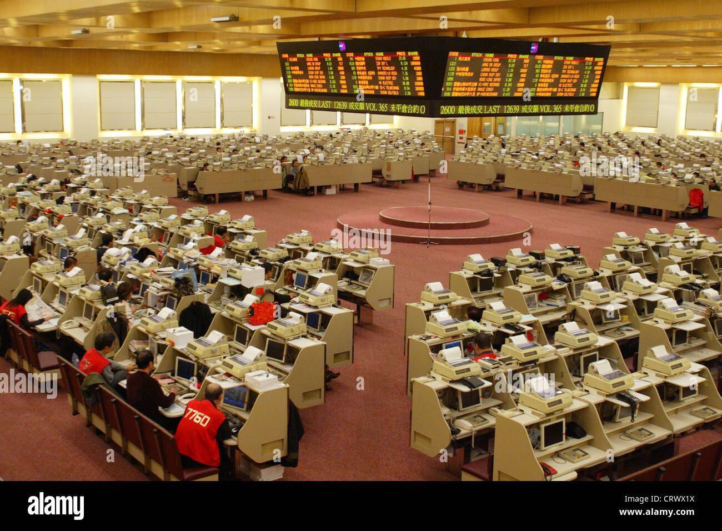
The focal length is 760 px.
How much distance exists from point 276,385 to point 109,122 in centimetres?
2915

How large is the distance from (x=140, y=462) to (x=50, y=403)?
7.57 feet

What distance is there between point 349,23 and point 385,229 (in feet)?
16.1

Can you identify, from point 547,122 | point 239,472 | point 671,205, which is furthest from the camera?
point 547,122

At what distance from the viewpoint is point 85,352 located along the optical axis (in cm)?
887

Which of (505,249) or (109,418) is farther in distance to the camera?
(505,249)

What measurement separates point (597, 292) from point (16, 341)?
291 inches

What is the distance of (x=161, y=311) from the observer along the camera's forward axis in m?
8.72

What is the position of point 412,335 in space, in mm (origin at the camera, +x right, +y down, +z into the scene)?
(603, 825, 8883)

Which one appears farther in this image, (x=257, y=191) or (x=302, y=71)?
(x=257, y=191)

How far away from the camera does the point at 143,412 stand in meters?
6.93

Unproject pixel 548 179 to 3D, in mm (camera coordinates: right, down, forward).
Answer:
(5663, -2585, 22781)

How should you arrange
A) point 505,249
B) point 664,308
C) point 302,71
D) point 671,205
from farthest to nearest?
point 671,205 → point 505,249 → point 302,71 → point 664,308

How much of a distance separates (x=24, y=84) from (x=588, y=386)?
29810 mm

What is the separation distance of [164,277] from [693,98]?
3758 cm

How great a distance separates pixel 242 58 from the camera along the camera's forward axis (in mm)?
35125

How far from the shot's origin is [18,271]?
11773 mm

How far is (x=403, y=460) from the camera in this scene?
24.4 ft

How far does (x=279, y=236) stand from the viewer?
56.7 feet

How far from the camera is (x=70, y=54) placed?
30.4 metres

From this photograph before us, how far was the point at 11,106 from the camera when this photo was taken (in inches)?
1209

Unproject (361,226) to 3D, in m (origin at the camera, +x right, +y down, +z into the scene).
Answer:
(0.02, -0.93, 18.14)

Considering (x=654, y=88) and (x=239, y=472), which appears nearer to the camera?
(x=239, y=472)
